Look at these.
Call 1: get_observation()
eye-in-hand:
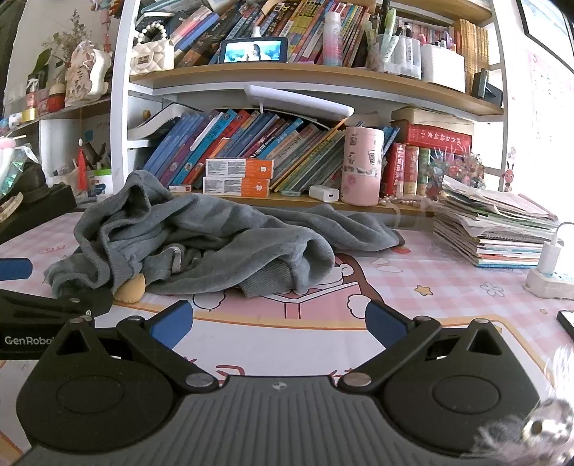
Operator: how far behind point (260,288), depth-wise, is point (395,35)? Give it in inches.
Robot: 4.7 inches
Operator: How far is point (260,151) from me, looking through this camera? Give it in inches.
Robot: 22.7 inches
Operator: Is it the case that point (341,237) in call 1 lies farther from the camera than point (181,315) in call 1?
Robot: yes
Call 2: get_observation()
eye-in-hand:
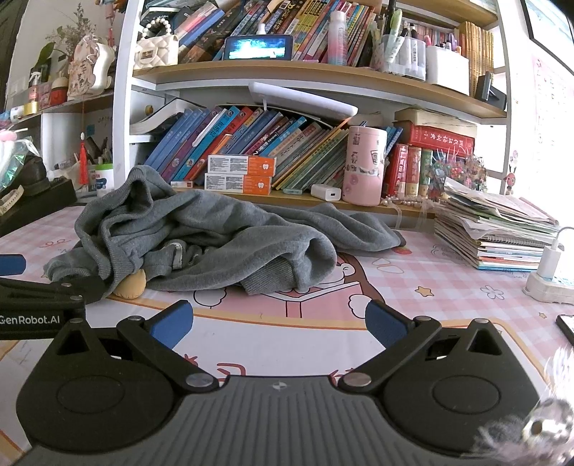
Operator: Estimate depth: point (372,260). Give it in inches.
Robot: 14.7 inches
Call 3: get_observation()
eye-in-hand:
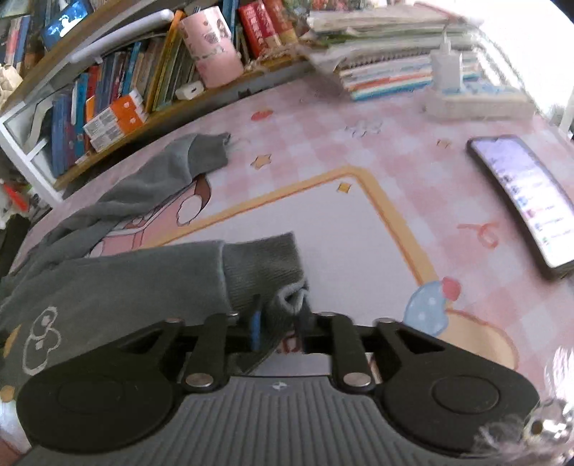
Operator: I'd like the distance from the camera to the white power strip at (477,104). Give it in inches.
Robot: 8.7 inches
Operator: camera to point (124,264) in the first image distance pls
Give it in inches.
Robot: 9.2 inches
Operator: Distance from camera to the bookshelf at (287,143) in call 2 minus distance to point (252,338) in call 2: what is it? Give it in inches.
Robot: 14.2 inches
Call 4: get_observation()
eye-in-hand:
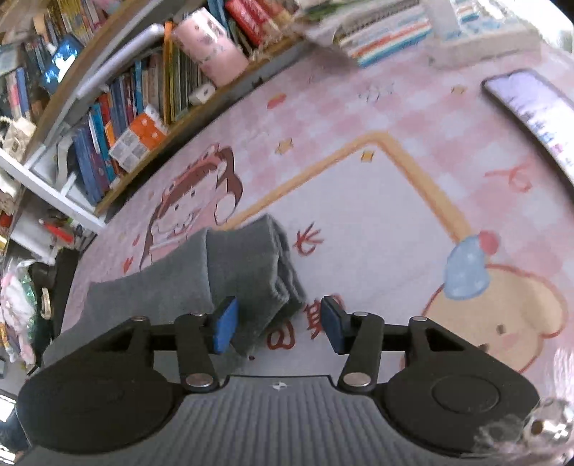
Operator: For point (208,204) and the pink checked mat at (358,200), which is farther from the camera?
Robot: point (208,204)
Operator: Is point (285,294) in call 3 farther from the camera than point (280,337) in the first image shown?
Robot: no
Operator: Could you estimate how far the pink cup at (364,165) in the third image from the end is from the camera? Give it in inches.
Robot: 19.6 inches
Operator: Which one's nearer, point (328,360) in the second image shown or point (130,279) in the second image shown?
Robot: point (328,360) in the second image shown
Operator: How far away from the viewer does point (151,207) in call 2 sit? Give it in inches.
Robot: 11.0 inches
